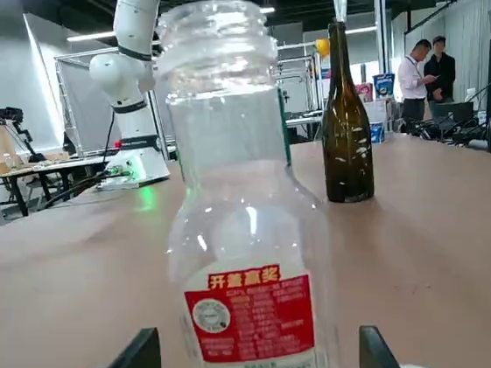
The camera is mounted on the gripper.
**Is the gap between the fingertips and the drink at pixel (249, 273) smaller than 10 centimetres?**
Yes

